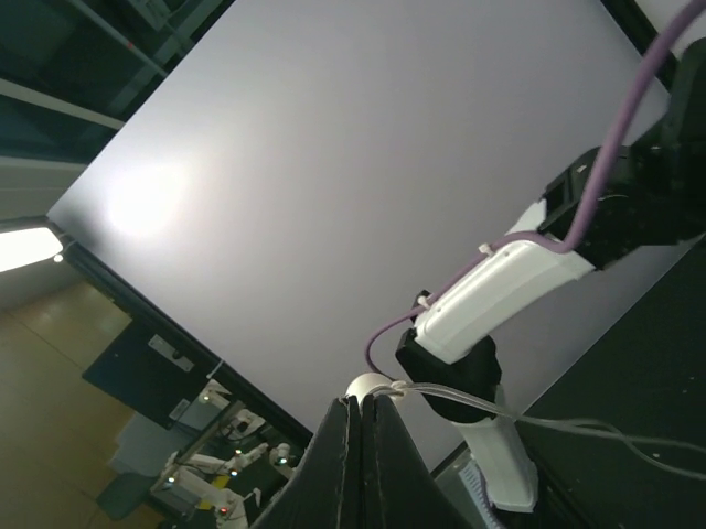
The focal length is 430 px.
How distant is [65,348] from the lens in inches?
122.61

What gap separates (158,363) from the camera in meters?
0.92

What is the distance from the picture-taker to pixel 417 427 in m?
0.93

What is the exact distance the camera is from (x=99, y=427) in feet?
9.87

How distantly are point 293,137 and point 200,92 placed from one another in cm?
17.6

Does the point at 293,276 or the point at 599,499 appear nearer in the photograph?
the point at 599,499

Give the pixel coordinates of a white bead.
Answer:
(368, 387)

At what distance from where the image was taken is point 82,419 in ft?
9.72

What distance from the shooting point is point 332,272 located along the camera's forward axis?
833 mm

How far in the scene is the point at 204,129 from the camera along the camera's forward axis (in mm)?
754

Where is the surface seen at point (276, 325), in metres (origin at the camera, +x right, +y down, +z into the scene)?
(-0.140, 0.116, 0.839)

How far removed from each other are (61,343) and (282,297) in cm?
305.5

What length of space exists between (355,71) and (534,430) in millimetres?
754

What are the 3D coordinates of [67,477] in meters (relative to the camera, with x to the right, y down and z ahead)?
(-1.825, 1.379, 2.774)

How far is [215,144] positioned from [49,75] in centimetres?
292.9

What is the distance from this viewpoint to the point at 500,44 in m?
0.79

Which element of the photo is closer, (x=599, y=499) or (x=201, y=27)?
(x=599, y=499)

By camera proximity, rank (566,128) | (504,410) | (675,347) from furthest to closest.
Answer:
(566,128) → (675,347) → (504,410)
